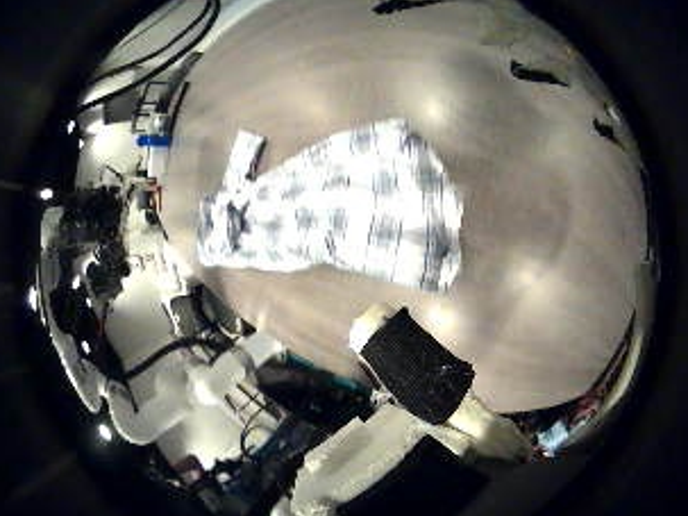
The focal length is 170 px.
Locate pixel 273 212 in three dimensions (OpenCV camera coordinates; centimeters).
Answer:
(-11.7, -7.6, 26.8)

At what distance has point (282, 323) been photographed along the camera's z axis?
1.207 feet

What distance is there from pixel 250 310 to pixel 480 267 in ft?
1.649

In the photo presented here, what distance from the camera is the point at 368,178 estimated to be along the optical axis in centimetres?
19.1

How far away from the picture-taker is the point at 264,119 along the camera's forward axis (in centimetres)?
25.7

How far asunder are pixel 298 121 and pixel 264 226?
0.187m

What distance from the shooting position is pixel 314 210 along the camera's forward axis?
0.751ft

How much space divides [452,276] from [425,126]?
0.595 ft

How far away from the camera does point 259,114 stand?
25.9cm

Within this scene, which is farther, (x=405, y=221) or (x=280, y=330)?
(x=280, y=330)

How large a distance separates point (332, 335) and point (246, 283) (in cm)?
25.4

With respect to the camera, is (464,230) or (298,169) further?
(298,169)

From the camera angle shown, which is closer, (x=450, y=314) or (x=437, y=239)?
(x=437, y=239)

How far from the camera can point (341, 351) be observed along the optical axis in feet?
1.013

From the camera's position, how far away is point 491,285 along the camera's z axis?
0.174 m

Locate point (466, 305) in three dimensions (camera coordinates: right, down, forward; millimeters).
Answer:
(164, 64, 194)

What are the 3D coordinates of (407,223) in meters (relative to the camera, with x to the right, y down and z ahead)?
(0.070, -0.037, 0.179)

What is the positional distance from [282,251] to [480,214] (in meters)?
0.269

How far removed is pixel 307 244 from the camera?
0.233 m

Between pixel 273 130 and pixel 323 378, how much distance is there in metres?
0.677

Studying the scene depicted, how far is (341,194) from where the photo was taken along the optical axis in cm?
20.3

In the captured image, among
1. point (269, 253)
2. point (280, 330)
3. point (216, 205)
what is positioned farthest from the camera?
point (280, 330)

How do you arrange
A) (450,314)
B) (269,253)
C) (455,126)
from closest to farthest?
1. (455,126)
2. (450,314)
3. (269,253)
